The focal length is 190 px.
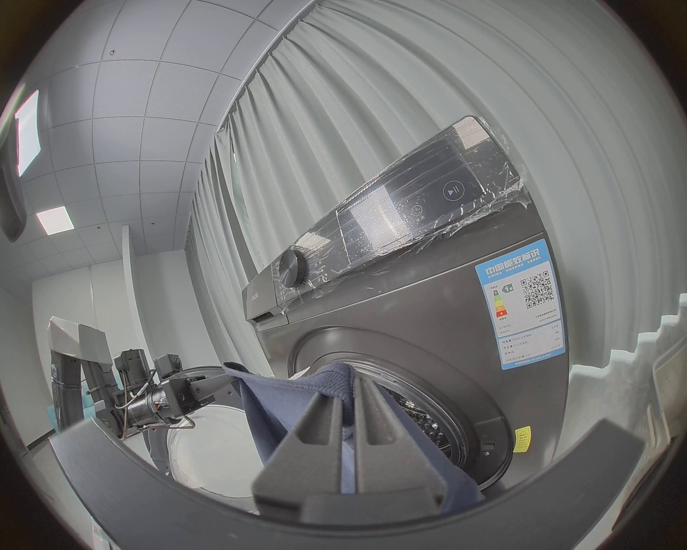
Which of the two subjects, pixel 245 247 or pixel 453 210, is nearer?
pixel 453 210

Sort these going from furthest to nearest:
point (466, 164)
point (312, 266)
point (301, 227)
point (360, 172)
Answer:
1. point (301, 227)
2. point (360, 172)
3. point (312, 266)
4. point (466, 164)

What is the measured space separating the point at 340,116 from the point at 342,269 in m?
0.984

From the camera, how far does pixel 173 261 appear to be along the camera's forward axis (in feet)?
9.891

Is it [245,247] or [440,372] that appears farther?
[245,247]

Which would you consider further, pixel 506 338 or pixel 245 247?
pixel 245 247

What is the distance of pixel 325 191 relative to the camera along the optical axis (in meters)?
0.920

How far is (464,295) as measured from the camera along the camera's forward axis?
5.97 inches

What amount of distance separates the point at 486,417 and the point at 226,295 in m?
2.373

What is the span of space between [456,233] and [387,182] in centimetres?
8.6

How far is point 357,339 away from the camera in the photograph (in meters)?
0.253

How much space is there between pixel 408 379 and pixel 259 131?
5.481 feet

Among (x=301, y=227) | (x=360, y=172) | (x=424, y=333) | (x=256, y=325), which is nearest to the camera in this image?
(x=424, y=333)

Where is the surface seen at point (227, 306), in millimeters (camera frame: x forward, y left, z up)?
(2025, 1420, -383)

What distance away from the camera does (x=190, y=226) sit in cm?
268.9

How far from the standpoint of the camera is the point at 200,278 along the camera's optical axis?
105.16 inches

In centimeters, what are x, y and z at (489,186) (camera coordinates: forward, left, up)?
(11.5, -11.5, 7.0)

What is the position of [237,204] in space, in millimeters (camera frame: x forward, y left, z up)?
(1410, 920, 605)

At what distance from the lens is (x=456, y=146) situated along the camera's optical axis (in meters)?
0.129

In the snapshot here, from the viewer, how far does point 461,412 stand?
174 mm

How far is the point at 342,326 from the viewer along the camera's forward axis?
256 millimetres

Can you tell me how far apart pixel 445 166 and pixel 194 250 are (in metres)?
3.660

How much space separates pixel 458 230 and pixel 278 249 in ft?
3.852
